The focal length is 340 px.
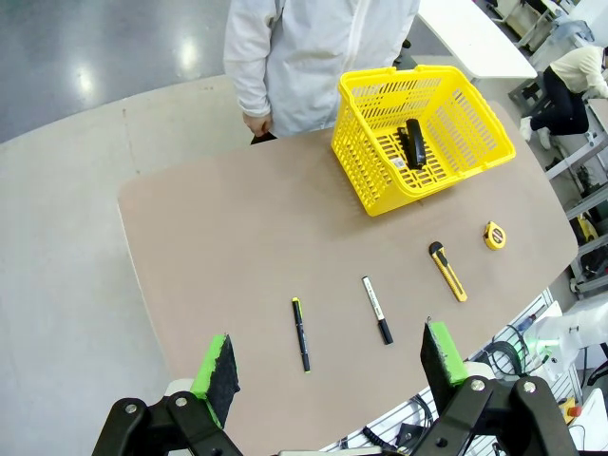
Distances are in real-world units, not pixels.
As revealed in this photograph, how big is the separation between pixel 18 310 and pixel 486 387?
1.724 metres

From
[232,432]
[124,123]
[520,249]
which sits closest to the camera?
[232,432]

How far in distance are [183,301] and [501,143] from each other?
714mm

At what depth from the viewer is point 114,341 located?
1222mm

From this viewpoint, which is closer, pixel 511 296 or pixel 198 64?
pixel 511 296

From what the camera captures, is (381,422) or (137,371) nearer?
(381,422)

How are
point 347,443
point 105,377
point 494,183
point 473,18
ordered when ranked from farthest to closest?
point 473,18 → point 105,377 → point 494,183 → point 347,443

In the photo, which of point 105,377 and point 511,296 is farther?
point 105,377

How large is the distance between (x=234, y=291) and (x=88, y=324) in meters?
1.040

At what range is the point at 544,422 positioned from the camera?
71 millimetres

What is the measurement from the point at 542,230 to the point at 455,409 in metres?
1.006

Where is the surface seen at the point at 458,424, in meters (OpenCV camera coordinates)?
(0.044, 0.054, 0.079)

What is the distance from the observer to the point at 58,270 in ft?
4.107

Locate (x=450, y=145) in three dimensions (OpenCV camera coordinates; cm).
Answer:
(35.9, -21.2, 77.0)

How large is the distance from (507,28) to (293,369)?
15.042ft

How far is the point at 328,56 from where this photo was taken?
739mm

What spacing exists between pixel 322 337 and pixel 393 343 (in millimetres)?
144

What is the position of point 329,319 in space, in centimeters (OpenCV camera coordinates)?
(4.7, 15.8, 61.0)

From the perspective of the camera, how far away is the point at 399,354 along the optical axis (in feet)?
2.025

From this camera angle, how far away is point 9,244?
121.5cm

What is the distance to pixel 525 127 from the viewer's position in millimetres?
2414

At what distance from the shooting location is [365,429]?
678 millimetres

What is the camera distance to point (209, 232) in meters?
0.613
